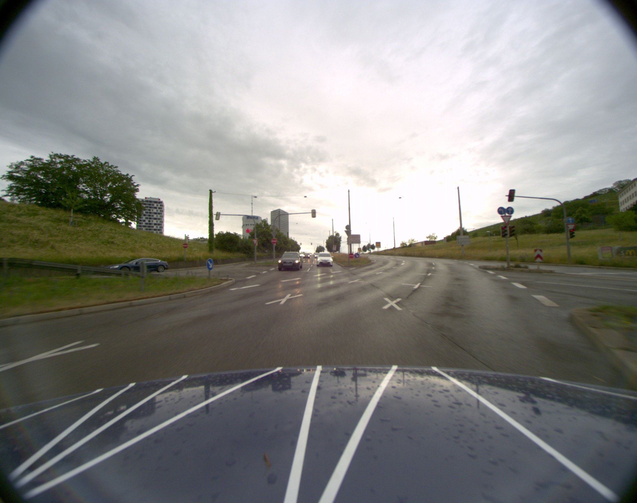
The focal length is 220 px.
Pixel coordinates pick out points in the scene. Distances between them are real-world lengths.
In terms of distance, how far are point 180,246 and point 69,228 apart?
10.6 m

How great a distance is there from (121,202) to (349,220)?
3923cm

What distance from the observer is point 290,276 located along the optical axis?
15.5 meters

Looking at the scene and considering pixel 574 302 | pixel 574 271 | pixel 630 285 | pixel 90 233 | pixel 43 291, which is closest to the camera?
pixel 574 302

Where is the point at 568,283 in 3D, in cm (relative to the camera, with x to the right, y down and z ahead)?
(1240, 145, 1116)

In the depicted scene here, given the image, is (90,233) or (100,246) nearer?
(100,246)

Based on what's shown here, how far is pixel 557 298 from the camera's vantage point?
7.55 metres

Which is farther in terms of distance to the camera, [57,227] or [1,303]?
[57,227]

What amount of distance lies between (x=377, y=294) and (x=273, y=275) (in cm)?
869

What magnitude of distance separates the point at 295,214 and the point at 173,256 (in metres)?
14.4

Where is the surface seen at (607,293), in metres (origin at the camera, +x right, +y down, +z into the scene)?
(10.80, 1.47, 8.41)

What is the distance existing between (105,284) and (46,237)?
20.8 meters

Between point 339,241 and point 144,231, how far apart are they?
54.6m

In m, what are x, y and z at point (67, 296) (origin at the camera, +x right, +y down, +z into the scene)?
(-8.16, 1.38, 7.25)

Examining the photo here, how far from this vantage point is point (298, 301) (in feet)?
25.1

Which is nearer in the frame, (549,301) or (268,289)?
(549,301)

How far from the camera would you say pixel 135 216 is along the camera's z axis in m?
39.1

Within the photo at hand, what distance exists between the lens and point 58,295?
23.3 feet

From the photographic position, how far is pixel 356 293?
9.68 metres

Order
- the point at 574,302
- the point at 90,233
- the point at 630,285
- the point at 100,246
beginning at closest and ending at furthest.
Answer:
the point at 574,302
the point at 630,285
the point at 100,246
the point at 90,233

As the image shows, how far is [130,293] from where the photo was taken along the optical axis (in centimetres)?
827

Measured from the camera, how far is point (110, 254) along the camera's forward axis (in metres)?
21.5

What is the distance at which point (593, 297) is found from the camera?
25.2 ft
